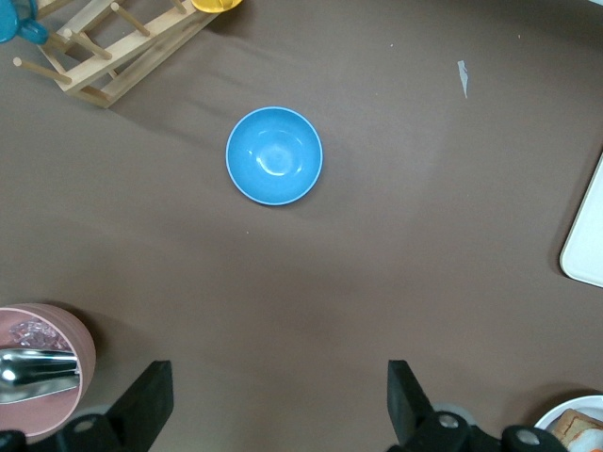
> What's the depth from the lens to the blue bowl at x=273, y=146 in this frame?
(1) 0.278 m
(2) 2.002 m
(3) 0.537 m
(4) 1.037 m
(3) 0.537 m
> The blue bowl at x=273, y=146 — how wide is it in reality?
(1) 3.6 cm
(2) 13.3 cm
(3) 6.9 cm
(2) 13.3 cm
